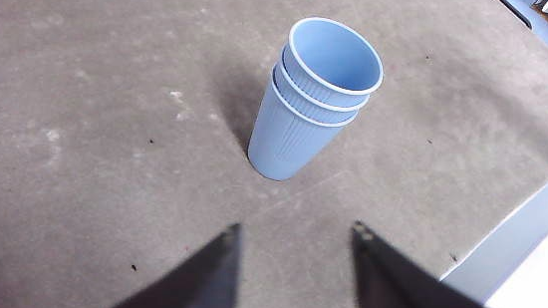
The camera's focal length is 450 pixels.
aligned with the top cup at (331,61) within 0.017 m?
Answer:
No.
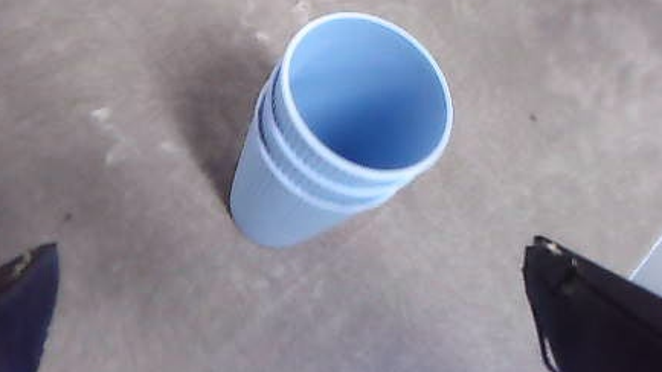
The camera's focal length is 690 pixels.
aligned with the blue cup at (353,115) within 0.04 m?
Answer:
No.
